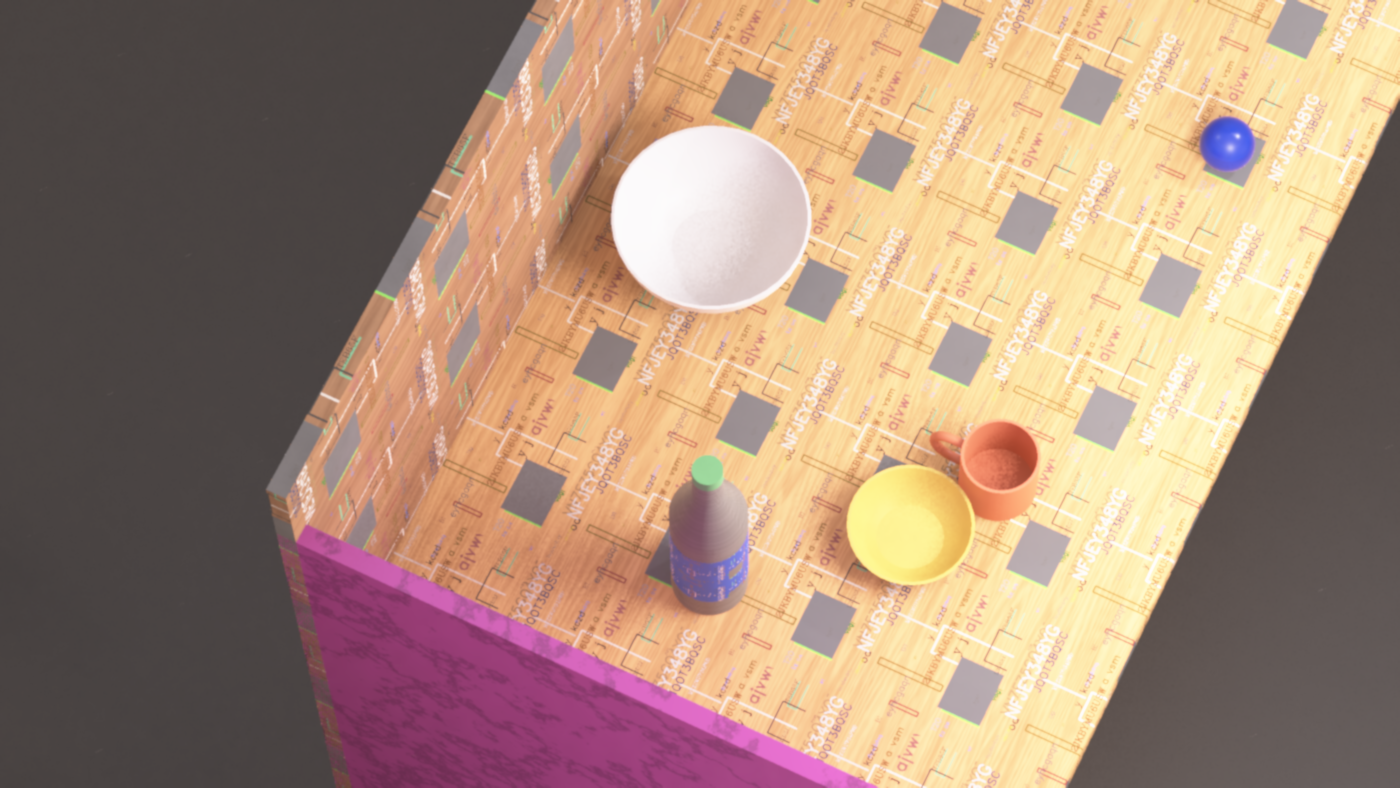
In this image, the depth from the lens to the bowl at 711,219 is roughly five hundred forty-four centimetres.
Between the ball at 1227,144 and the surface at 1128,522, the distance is forty centimetres.
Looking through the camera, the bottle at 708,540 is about five hundred ten centimetres away.
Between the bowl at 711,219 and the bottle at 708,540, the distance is forty-six centimetres.
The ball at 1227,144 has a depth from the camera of five hundred forty-one centimetres.
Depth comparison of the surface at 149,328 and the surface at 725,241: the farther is the surface at 149,328.
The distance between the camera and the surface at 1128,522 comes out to five hundred thirty-two centimetres.
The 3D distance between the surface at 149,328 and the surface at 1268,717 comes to one hundred thirty-nine centimetres.
